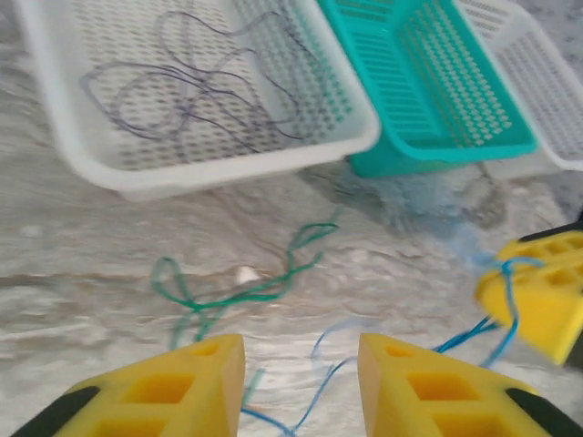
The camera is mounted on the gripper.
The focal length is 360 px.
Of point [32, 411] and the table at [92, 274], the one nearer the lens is point [32, 411].
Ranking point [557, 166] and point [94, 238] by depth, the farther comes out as point [557, 166].
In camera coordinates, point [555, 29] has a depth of 25.5 in.
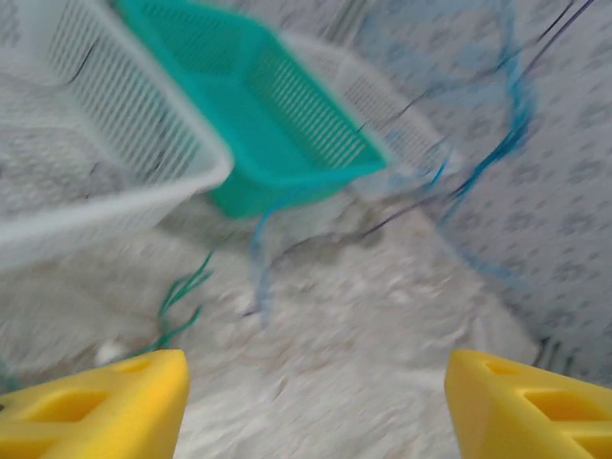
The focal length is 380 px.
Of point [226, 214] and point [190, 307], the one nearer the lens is point [190, 307].
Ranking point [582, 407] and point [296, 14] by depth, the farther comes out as point [296, 14].
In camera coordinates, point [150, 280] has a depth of 13.6 in.
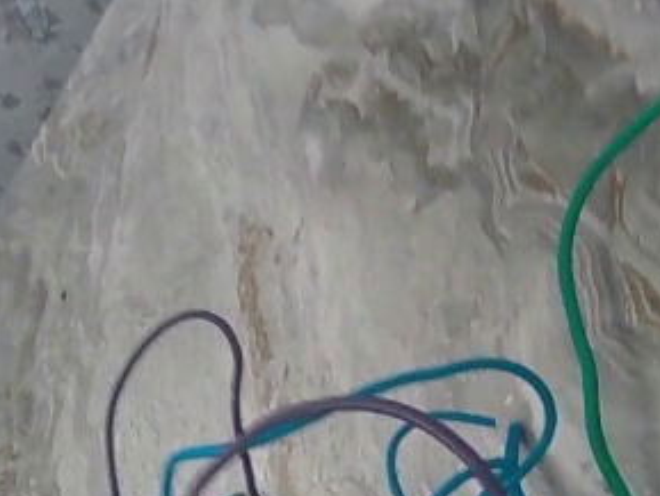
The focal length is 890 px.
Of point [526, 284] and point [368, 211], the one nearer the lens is point [526, 284].
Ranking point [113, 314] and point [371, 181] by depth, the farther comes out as point [113, 314].
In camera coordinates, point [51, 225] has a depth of 19.5 in.
